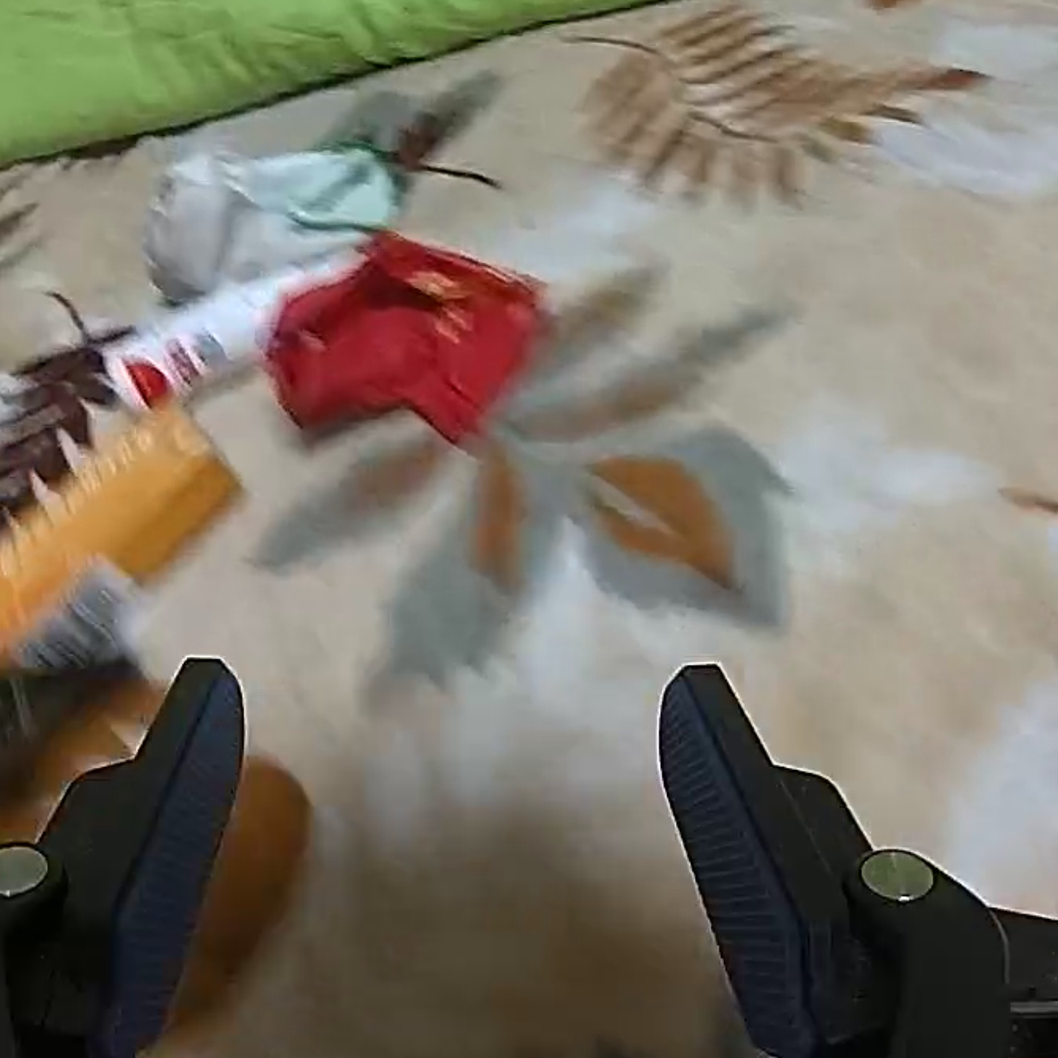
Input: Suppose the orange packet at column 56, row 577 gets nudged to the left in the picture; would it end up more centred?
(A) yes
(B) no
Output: (B) no
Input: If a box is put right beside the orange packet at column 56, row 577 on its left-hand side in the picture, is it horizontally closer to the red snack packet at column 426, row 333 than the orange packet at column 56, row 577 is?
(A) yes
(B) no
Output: (B) no
